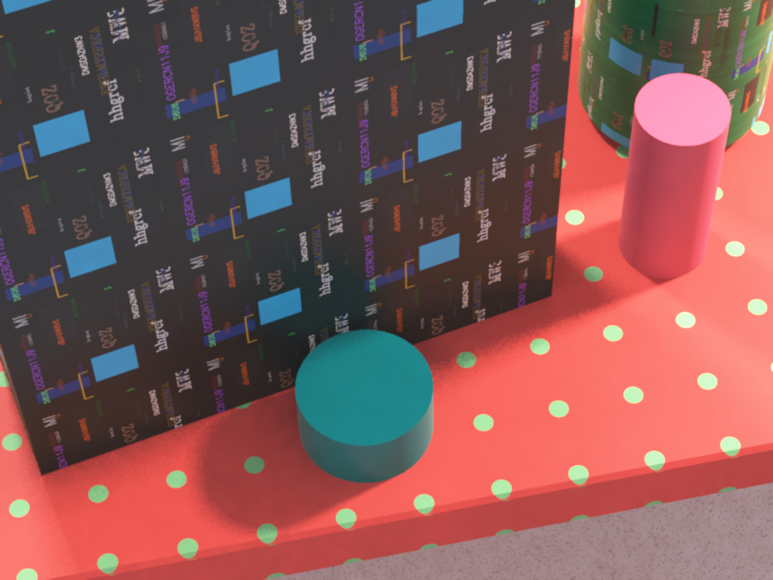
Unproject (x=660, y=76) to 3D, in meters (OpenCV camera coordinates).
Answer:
(0.105, -0.081, 0.765)

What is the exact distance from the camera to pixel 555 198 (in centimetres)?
75.5

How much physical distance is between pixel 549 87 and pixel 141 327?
0.551ft

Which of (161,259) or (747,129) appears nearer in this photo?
(161,259)

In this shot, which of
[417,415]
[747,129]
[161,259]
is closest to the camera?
[161,259]

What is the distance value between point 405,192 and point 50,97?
0.15 metres

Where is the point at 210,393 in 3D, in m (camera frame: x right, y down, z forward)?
(-0.067, 0.039, 0.764)

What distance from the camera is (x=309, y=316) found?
751 millimetres

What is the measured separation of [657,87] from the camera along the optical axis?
0.76 meters

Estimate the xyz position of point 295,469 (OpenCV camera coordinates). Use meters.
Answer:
(-0.035, 0.068, 0.762)

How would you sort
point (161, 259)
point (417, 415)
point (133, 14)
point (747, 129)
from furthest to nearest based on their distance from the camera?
point (747, 129) → point (417, 415) → point (161, 259) → point (133, 14)

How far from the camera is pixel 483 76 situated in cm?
68.2

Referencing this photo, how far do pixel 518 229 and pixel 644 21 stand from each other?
9.9 cm

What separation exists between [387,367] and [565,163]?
14.5 cm

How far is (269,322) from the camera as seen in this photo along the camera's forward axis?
29.28 inches

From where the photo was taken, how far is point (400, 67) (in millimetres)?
661

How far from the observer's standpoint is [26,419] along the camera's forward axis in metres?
0.73

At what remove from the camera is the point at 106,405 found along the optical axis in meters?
0.74

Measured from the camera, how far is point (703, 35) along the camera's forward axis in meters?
0.78

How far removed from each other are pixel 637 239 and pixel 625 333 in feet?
0.12

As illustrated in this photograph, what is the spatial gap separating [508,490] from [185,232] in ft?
0.54

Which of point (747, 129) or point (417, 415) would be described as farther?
point (747, 129)
